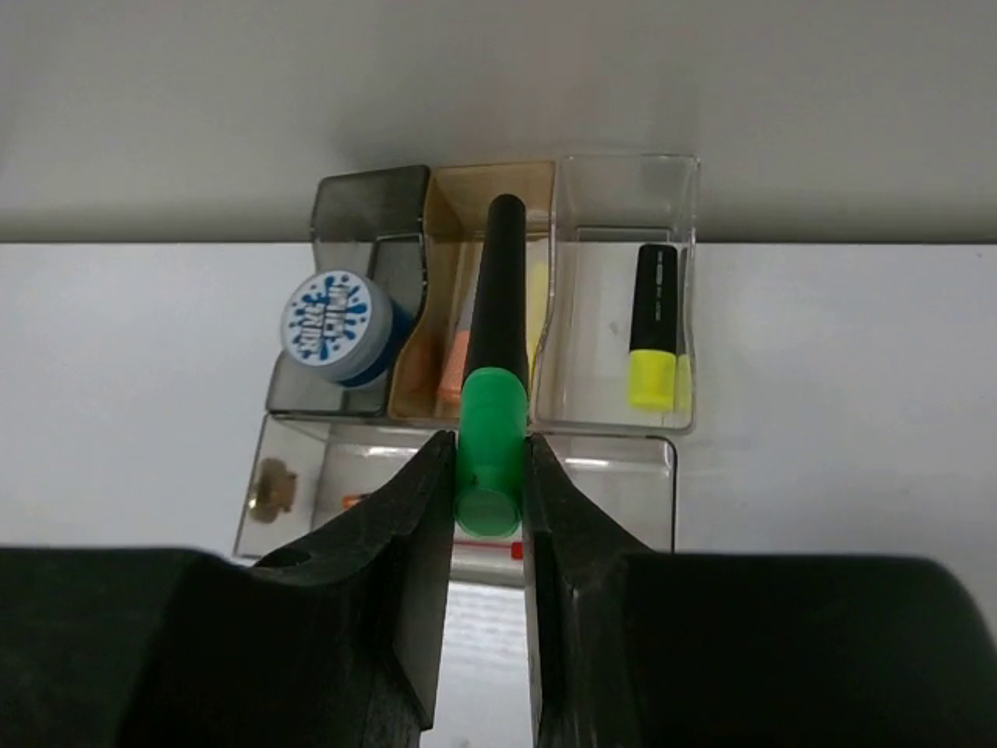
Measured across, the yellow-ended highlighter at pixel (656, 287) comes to 2.6 cm.
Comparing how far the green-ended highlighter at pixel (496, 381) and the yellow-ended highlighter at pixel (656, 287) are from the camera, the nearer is the green-ended highlighter.
